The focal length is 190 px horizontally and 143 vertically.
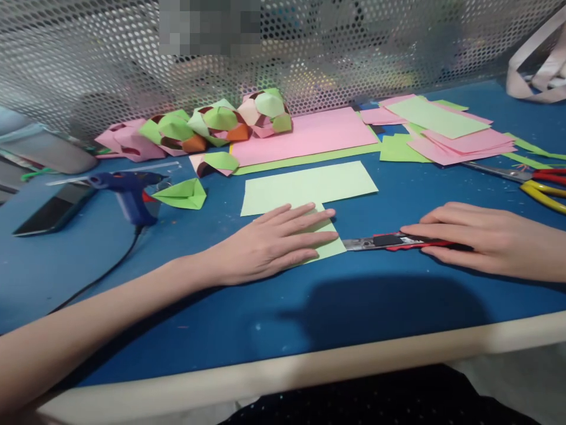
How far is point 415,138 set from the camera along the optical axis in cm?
30.2

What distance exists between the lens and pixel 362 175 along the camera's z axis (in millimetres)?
279

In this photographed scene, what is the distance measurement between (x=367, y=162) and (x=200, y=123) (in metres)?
0.343

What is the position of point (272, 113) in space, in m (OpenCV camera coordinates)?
(-0.016, -0.258, 0.384)

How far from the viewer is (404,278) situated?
0.559 feet

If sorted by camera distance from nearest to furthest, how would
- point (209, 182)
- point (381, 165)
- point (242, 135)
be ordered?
point (381, 165) → point (209, 182) → point (242, 135)

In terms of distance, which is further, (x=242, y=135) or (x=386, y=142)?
(x=242, y=135)

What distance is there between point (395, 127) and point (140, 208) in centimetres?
49.3

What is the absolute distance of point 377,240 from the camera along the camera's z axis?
0.651ft

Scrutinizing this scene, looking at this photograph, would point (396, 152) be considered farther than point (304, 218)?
Yes

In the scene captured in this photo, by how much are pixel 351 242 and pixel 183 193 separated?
301 mm

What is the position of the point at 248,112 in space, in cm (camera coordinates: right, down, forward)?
(-6.2, -26.2, 39.8)

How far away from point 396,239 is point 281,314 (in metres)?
0.160

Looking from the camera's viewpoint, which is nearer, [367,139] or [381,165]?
[381,165]

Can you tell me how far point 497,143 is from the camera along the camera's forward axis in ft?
0.761

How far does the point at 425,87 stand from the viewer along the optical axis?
0.388 meters

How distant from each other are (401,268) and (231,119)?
45.6cm

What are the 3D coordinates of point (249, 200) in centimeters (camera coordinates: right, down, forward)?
(-4.9, -2.5, 32.5)

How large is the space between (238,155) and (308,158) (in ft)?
0.513

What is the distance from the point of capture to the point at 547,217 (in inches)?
5.97

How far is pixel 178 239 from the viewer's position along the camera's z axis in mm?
322

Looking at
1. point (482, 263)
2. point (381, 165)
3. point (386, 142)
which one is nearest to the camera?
point (482, 263)

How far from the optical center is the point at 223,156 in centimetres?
37.4
